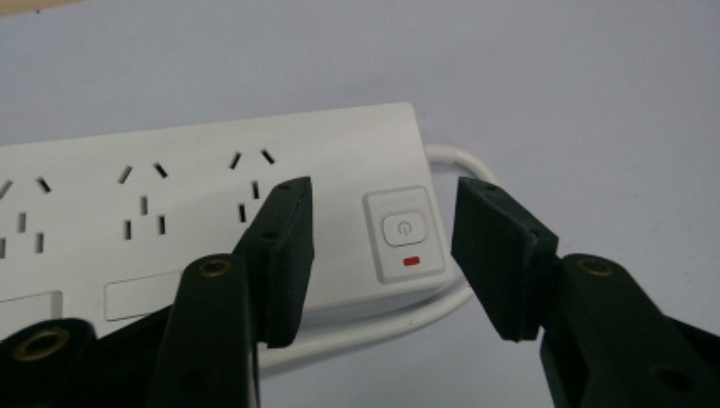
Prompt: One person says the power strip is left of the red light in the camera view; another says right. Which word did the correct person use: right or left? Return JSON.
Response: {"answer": "left"}

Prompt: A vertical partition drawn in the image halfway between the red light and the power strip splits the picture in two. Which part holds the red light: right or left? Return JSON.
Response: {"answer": "right"}

